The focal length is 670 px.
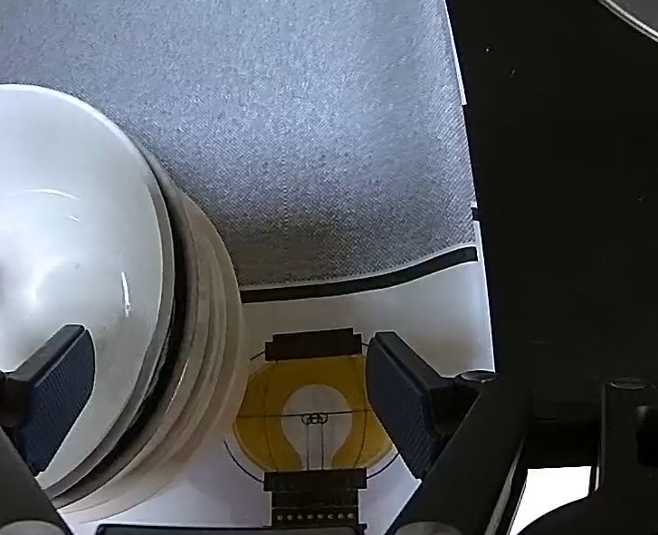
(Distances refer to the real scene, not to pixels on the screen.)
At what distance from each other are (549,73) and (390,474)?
0.544 ft

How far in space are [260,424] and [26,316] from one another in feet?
0.295

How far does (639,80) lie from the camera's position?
0.829ft

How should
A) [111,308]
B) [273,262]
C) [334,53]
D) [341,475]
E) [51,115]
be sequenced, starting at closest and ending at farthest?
[51,115] → [111,308] → [341,475] → [273,262] → [334,53]

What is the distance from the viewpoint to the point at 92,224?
0.168 m

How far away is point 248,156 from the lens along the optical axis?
0.265 metres

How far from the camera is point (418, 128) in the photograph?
25.1 cm

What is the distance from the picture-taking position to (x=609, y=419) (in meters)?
0.083

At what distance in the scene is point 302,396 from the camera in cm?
23.2

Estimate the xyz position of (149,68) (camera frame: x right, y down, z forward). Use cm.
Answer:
(-7.9, -8.8, 28.6)

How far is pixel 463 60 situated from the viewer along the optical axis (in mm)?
266

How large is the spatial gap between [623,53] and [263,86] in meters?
0.154

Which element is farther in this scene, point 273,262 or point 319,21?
point 319,21

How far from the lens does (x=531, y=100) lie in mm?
256

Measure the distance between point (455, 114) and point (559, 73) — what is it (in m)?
0.053

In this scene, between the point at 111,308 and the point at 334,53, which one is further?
the point at 334,53

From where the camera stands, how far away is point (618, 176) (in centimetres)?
24.1

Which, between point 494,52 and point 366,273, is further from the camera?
point 494,52

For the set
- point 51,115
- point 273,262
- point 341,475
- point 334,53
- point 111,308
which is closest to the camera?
point 51,115

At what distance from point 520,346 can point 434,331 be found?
0.031 metres

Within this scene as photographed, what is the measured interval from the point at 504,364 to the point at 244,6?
19.1cm

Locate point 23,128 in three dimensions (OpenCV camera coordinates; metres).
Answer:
(-0.076, -0.034, 0.155)

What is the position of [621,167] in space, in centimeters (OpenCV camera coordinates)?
(11.3, -3.5, 24.2)
